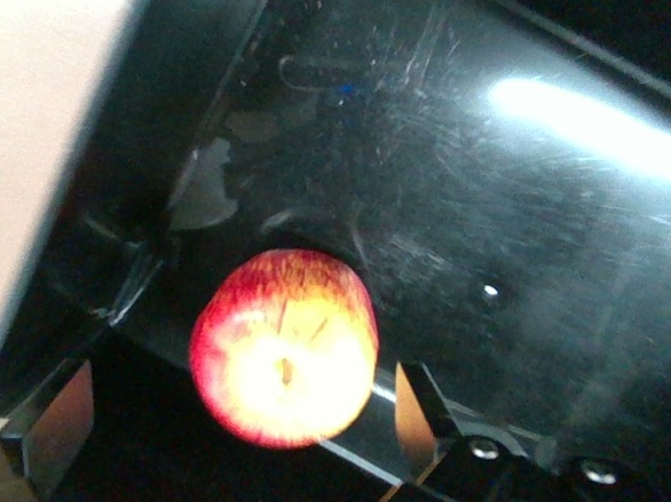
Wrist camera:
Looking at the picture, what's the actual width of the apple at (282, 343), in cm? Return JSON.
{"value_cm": 7.0}
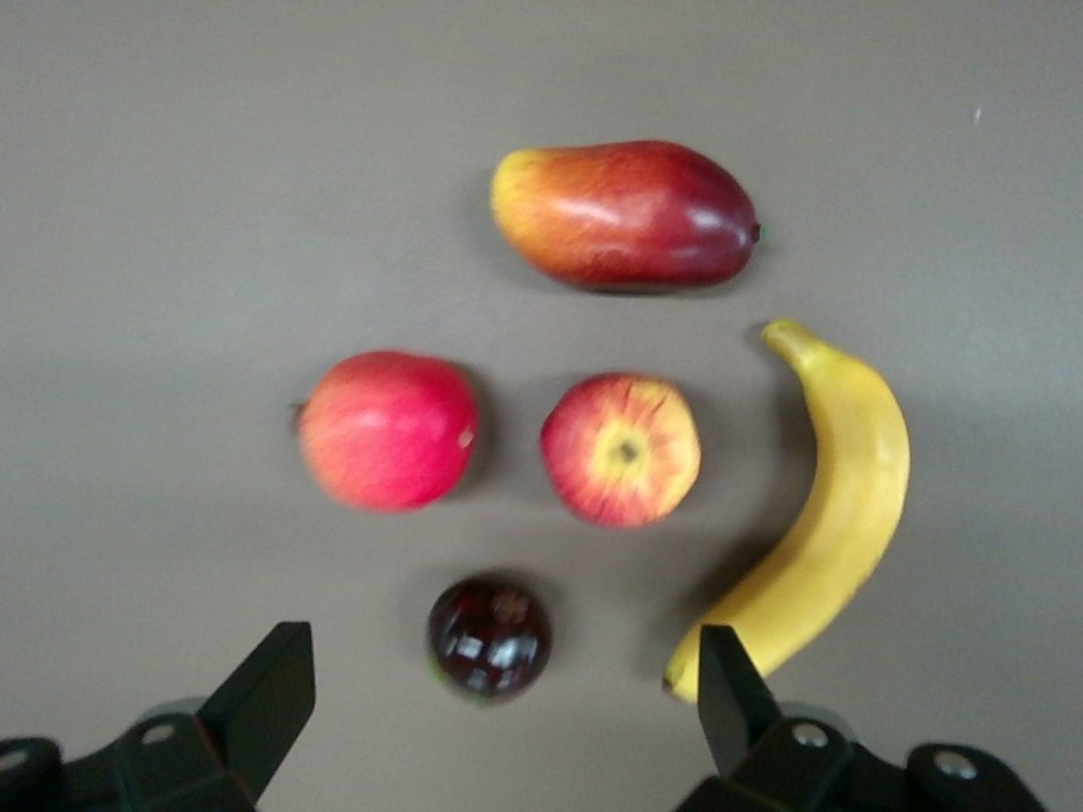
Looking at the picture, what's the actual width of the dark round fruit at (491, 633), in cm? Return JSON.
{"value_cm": 5.8}
